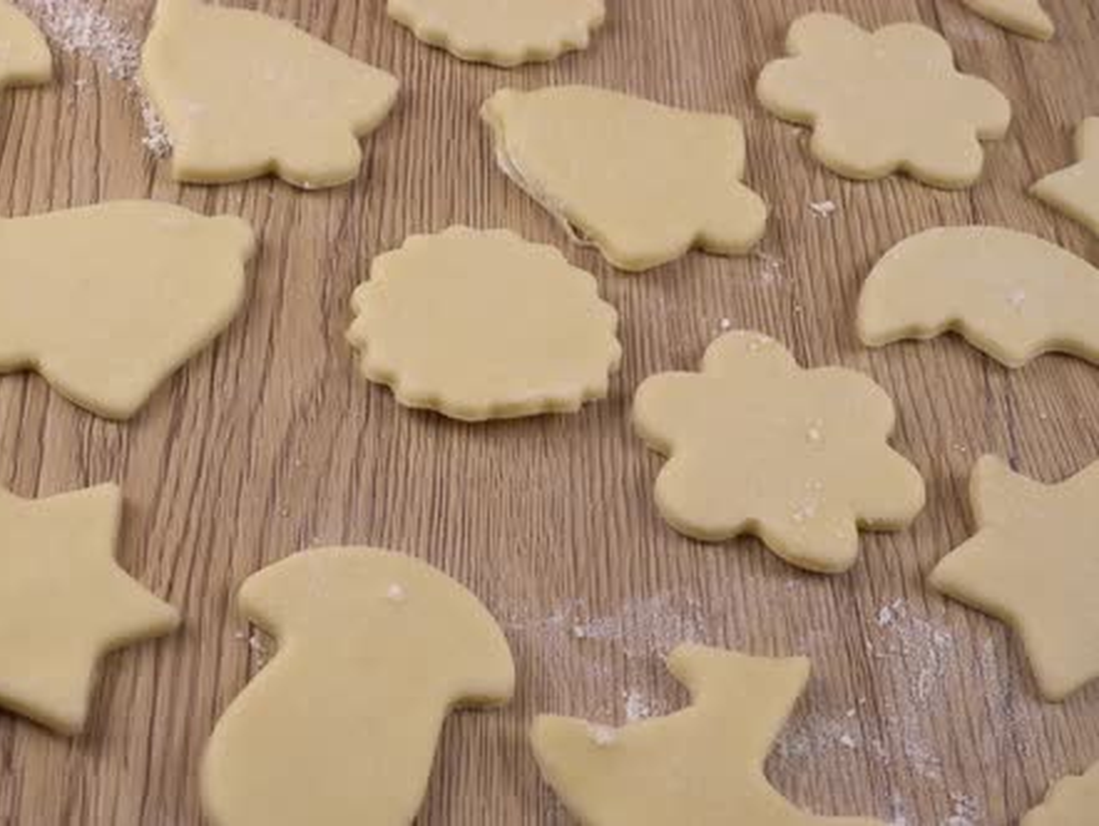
Operator: What distance is there between the flower shaped cookie at (x=777, y=454) and the dough cut-out shape at (x=1, y=603)? Use centimeters. Answer in a sentence.
Robot: My estimate is 16 cm.
Operator: What depth does the camera see point (x=160, y=170) at? Use centimeters. Tell me briefly.
Robot: Looks like 52 cm.
Operator: what is distance between the scalloped circle cookie at (x=483, y=327) and point (x=503, y=538)
Use centimeters. Tell me briefly.
Robot: Around 5 cm, point to point.
Operator: For this image, determine the depth of the dough cut-out shape at (x=1, y=603). Use centimeters. Tell me briefly.
Robot: Approximately 43 cm.
